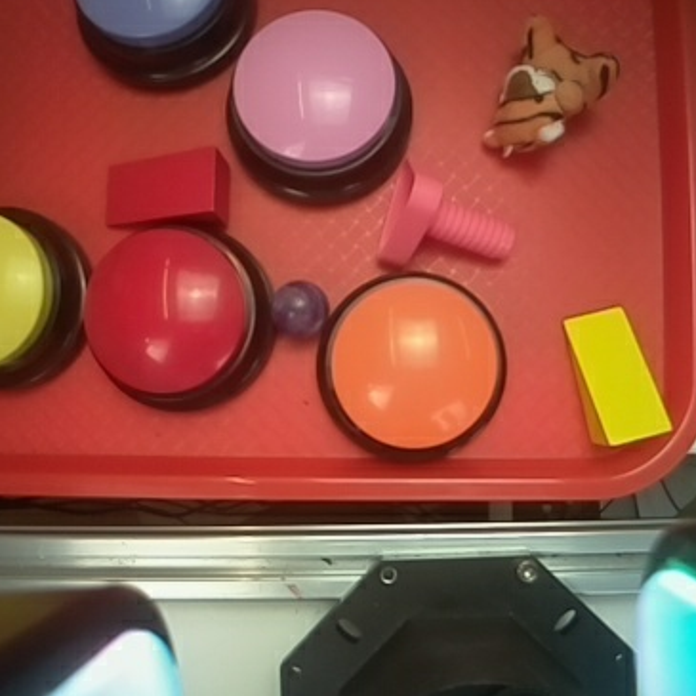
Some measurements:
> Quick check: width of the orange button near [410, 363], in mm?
85
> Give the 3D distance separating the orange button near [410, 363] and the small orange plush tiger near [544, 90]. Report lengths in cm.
13.5
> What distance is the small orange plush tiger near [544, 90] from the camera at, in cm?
27.6
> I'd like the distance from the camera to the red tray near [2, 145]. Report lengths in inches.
12.2
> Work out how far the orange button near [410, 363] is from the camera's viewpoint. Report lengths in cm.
28.0
